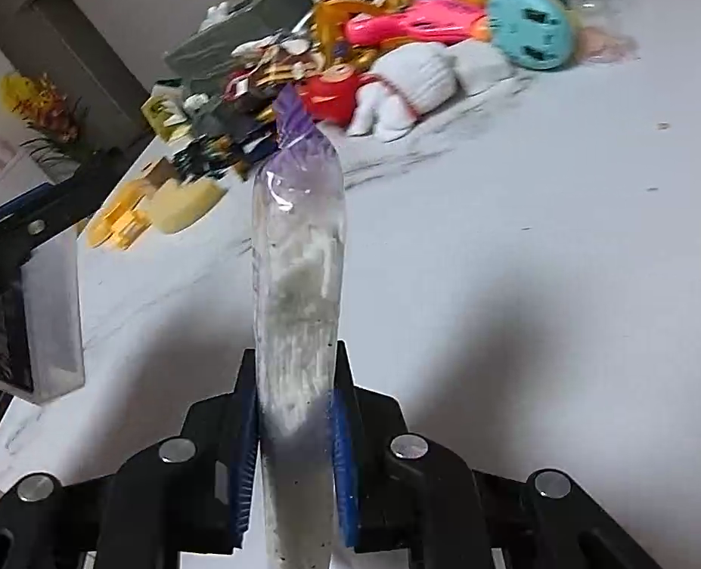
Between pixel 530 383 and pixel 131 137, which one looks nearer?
pixel 530 383

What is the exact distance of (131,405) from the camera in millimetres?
252

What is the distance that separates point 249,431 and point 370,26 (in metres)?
0.373

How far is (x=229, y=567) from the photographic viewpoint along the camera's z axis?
15.5 cm

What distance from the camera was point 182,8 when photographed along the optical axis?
9.698ft

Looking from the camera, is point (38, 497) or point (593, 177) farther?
point (593, 177)

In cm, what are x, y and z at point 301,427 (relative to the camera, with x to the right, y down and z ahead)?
(-1.0, 3.1, 9.7)

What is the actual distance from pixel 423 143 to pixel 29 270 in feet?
0.769

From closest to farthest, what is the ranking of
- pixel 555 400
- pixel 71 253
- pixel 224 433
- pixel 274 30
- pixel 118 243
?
pixel 224 433 → pixel 555 400 → pixel 71 253 → pixel 118 243 → pixel 274 30

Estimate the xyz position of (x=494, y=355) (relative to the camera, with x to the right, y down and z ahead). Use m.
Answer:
(0.054, 0.027, 0.167)

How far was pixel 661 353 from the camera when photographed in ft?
0.432

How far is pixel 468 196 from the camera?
23.0cm

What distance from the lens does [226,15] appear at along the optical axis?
0.607 meters

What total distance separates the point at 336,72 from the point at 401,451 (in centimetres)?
31.5

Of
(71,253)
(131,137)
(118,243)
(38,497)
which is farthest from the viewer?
(131,137)

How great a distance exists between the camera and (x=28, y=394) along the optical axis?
0.173 meters

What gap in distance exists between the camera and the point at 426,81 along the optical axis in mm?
284

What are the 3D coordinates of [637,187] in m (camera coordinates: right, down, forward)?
(0.131, -0.040, 0.177)

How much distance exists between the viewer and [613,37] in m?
0.254

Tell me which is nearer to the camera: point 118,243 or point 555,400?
point 555,400

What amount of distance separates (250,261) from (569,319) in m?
0.197

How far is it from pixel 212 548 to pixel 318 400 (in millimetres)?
40

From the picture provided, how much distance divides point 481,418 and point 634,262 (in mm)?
84
